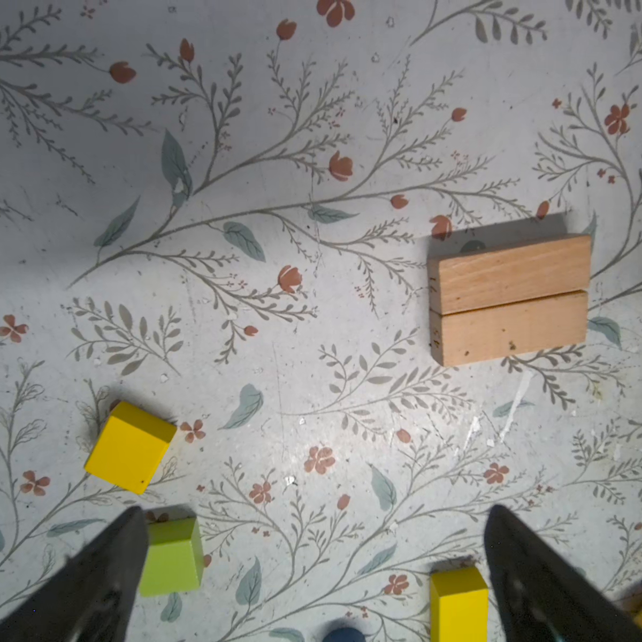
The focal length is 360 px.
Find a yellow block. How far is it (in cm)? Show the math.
Location: (134, 440)
Edge pixels: (100, 434), (159, 463)
Apparent size = sqrt((159 - 100)^2 + (463 - 434)^2) = 66 px
Physical size ≈ 3.0 cm
Distance = focal length * physical size / apparent size = 360 * 3.0 / 66 = 16.4 cm
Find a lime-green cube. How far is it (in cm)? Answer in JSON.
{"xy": [173, 567], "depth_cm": 18.6}
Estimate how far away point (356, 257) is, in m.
0.176
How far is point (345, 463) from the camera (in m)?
0.200
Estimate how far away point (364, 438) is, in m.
0.198
